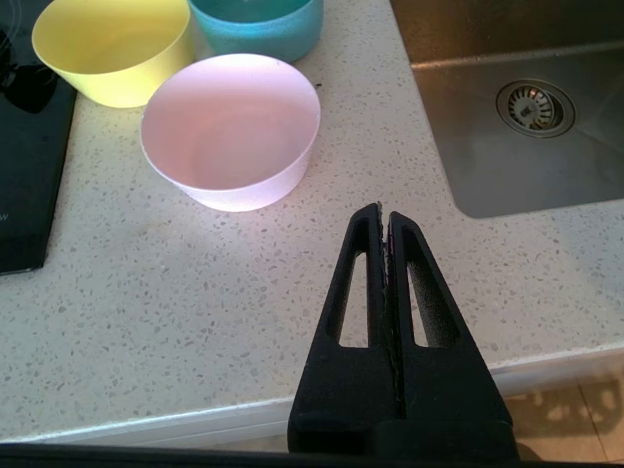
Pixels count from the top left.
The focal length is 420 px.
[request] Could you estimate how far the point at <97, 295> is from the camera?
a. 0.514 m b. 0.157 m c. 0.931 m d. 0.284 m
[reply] d. 0.284 m
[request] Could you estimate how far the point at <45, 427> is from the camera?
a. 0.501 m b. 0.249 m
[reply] b. 0.249 m
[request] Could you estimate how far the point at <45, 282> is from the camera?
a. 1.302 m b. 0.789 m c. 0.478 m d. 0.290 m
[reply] d. 0.290 m
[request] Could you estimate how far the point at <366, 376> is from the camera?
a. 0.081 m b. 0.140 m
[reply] a. 0.081 m
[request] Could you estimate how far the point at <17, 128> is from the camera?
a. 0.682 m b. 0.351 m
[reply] b. 0.351 m
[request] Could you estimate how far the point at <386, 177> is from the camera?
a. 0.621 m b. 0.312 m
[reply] b. 0.312 m
